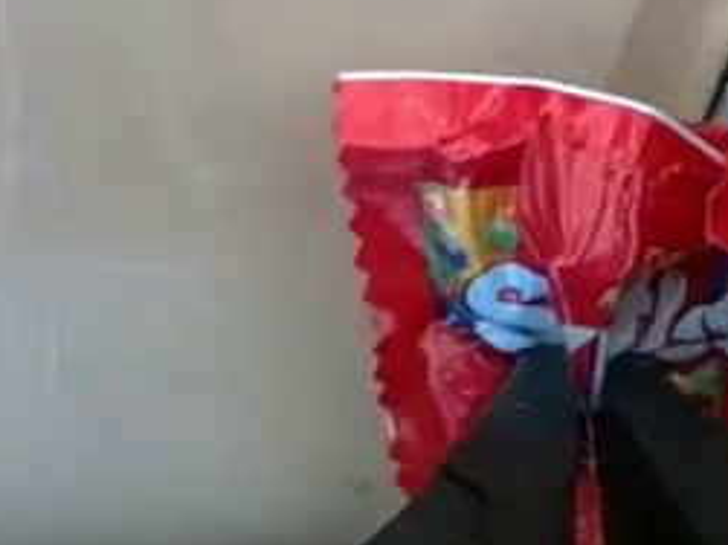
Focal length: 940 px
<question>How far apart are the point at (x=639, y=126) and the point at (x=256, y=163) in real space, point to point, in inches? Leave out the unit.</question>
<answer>1.7</answer>
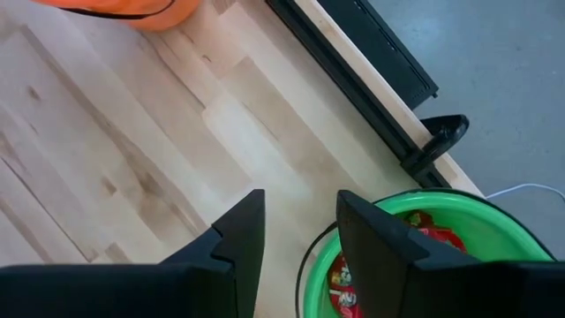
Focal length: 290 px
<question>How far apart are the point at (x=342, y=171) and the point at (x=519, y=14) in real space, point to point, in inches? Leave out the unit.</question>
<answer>49.8</answer>
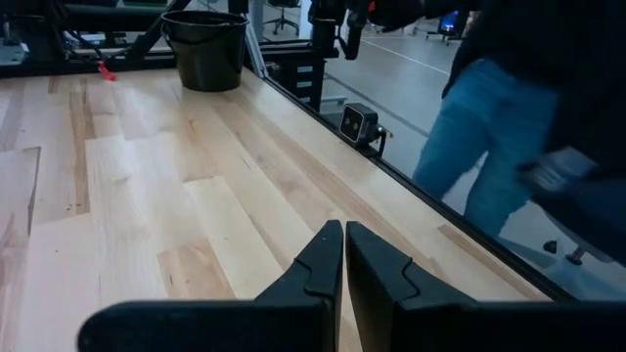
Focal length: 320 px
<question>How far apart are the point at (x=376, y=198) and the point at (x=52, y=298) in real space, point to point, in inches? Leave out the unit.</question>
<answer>11.5</answer>
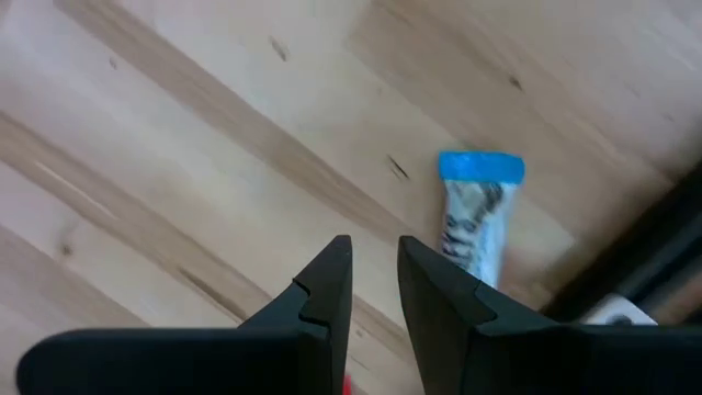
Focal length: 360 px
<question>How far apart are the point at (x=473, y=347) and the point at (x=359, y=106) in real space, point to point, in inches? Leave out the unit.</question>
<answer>4.5</answer>
